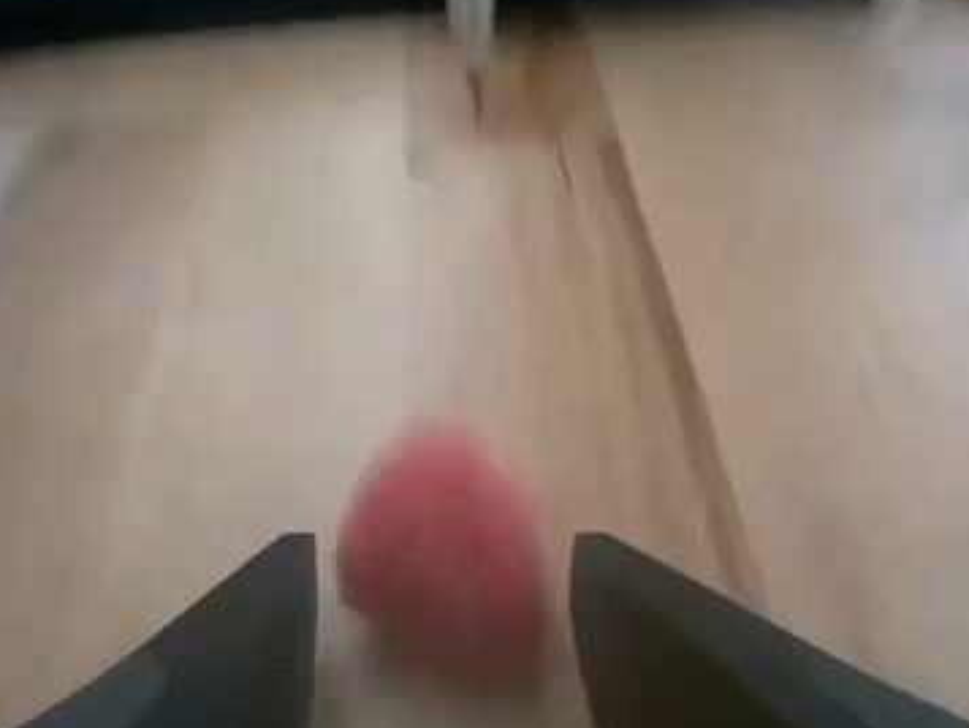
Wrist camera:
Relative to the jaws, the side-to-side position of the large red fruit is two millimetres to the left.
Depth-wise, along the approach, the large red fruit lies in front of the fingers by six millimetres.
